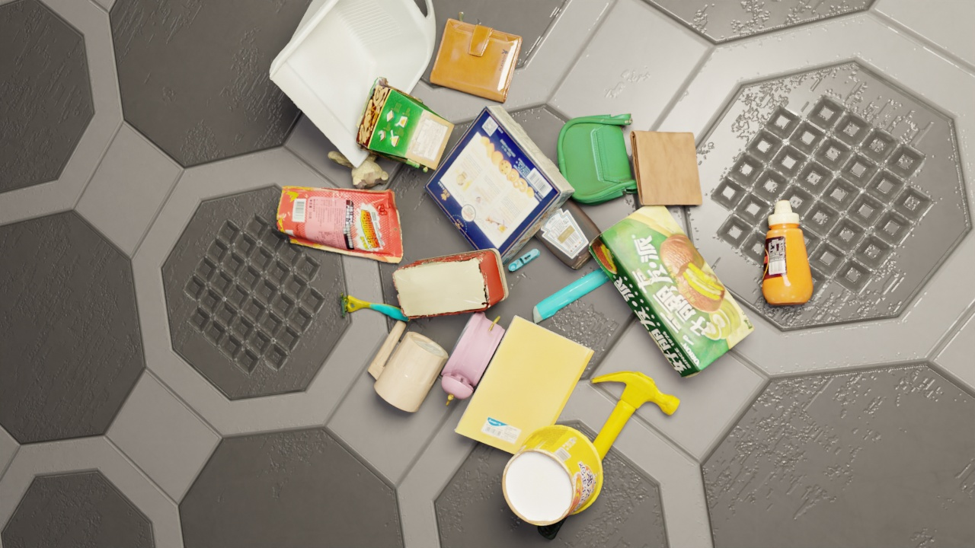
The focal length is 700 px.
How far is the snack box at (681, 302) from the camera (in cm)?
101.1
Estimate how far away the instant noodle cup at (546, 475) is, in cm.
102.9
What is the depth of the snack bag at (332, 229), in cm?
116.7
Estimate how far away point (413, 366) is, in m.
1.103
